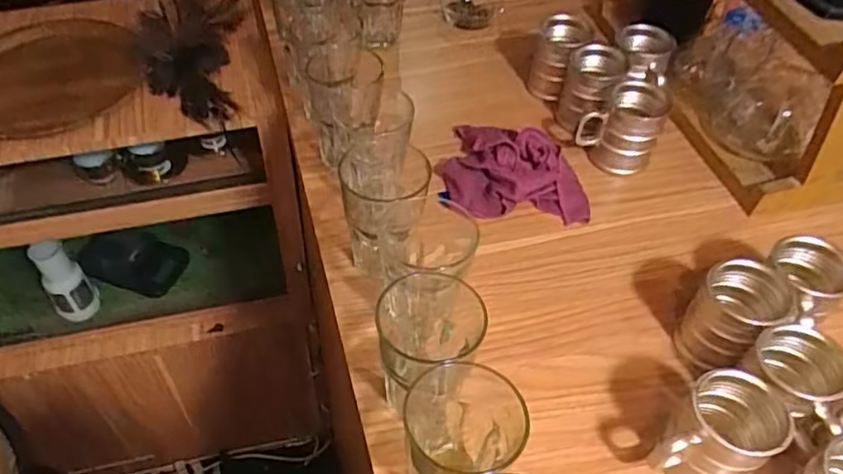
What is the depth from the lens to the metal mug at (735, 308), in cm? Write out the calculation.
Edges: (677, 353), (781, 272)
Actual size across the line of sight: about 12.4 cm
Size in pixels = sqrt((781 - 677)^2 + (353 - 272)^2) = 132 px
Focal length: about 630 px
Distance from the camera = focal length * actual size / size in pixels = 630 * 12.4 / 132 = 59.2 cm
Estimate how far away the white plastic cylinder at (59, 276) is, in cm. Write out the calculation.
Edges: (42, 241), (88, 320)
Actual size across the line of sight: about 17.1 cm
Size in pixels = sqrt((88 - 42)^2 + (320 - 241)^2) = 91 px
Distance from the camera = focal length * actual size / size in pixels = 630 * 17.1 / 91 = 118.4 cm
